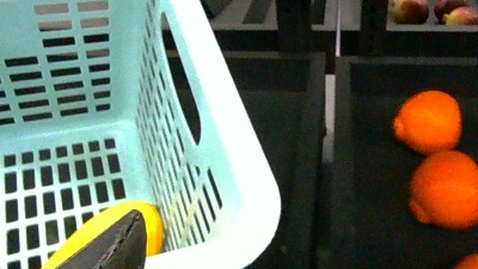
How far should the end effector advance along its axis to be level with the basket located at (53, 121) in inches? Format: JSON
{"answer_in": 11.6}
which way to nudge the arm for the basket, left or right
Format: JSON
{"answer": "left"}
